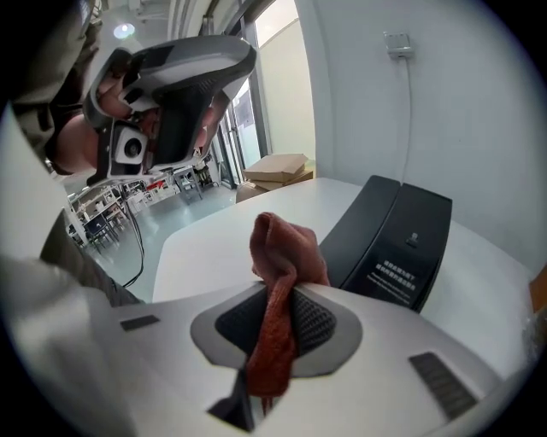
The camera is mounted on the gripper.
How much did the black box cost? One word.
Unknown

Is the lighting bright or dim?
Bright

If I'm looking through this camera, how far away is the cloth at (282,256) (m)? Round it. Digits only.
0.10

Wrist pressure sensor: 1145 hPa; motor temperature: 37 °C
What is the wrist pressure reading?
1145 hPa

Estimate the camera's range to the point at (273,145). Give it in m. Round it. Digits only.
1.25

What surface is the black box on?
A white table

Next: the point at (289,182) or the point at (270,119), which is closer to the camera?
point at (289,182)

